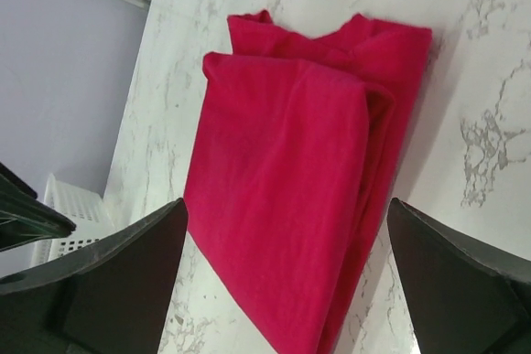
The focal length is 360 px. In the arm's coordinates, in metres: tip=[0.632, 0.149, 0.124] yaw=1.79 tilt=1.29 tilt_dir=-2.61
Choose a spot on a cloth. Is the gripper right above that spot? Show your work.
Cloth: at (304, 121)
Where the gripper would land: (411, 225)
Gap right in the image ≈ -0.053 m
Gap up in the image ≈ 0.073 m
Image right, in the arm's axes = (cos(yaw), sin(yaw)) = (cos(1.79), sin(1.79)) = (-0.217, 0.976)
Image up, in the arm's axes = (-sin(yaw), cos(yaw)) = (-0.976, -0.217)
Move = gap right * image right + gap up * image up = -0.053 * (-0.217, 0.976) + 0.073 * (-0.976, -0.217) = (-0.060, -0.068) m
Target = tip + move = (0.632, 0.149) + (-0.060, -0.068) = (0.572, 0.081) m
Distance to move = sqrt((-0.060)^2 + (-0.068)^2) = 0.091 m
Lined up (within 0.02 m)? 0.091 >= 0.02, so no
